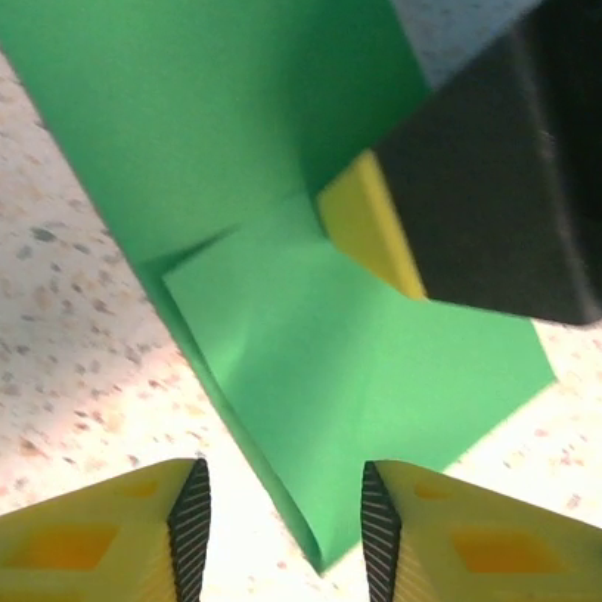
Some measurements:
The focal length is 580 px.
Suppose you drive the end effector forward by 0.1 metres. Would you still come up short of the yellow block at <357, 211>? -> no
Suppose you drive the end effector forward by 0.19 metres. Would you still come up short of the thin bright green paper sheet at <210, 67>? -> no
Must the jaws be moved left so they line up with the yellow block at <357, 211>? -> no
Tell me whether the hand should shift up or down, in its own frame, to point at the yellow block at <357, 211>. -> Shift up.
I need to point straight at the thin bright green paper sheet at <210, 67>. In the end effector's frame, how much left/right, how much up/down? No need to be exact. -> Shift 2 centimetres left and 5 centimetres up.
